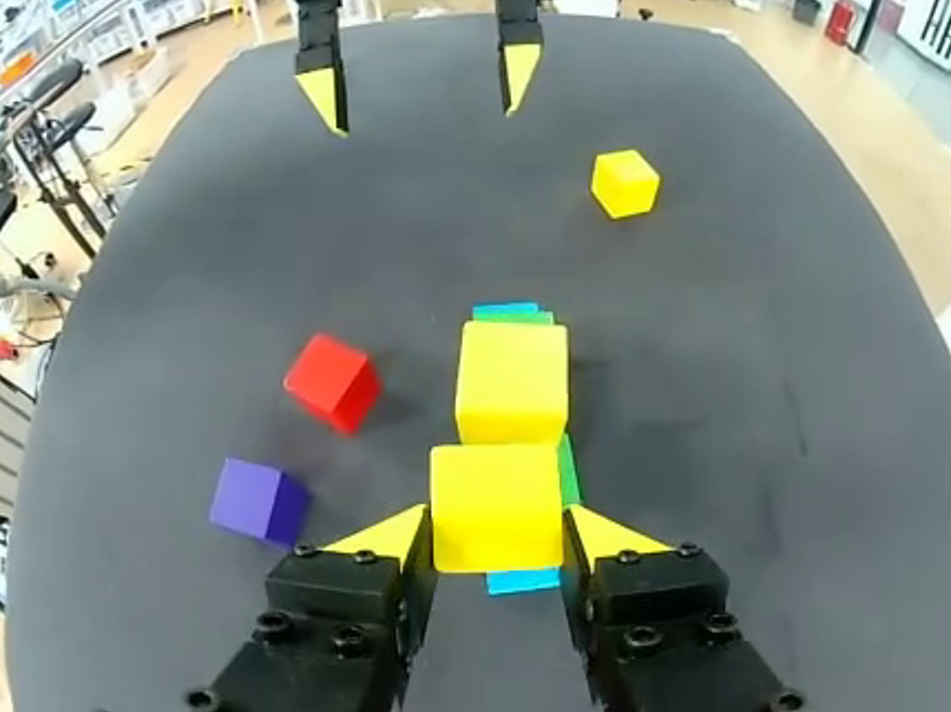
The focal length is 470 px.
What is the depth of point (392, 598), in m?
0.066
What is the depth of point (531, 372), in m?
0.128
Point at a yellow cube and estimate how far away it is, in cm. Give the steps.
Pixel: (496, 503)
Opposite edges: (432, 508), (560, 508)
Apparent size = 560 − 432 = 128 px
Real size ≈ 2.9 cm
Depth = focal length × real size / apparent size = 470 × 2.9 / 128 = 10.6 cm
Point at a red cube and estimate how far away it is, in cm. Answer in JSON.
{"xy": [335, 381], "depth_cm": 19.1}
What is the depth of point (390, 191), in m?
0.297
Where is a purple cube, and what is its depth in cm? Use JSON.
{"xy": [262, 503], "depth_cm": 16.0}
